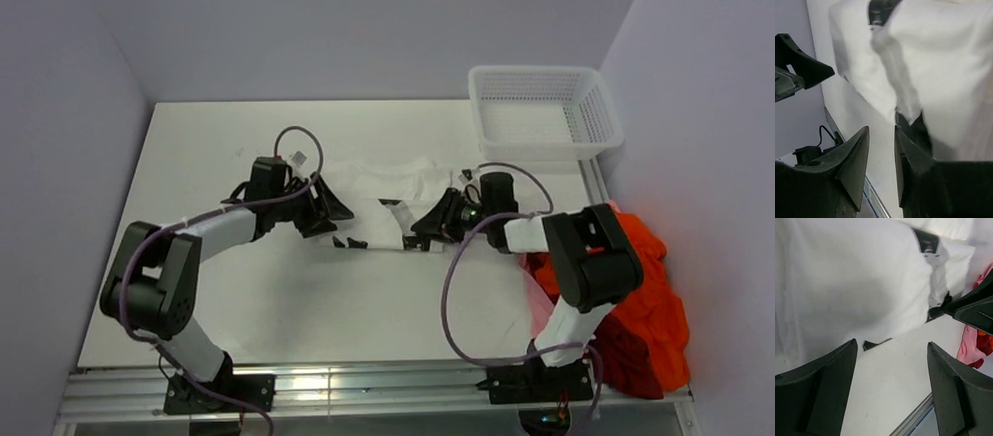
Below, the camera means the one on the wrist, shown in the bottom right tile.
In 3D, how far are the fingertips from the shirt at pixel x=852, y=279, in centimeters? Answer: roughly 5.9 cm
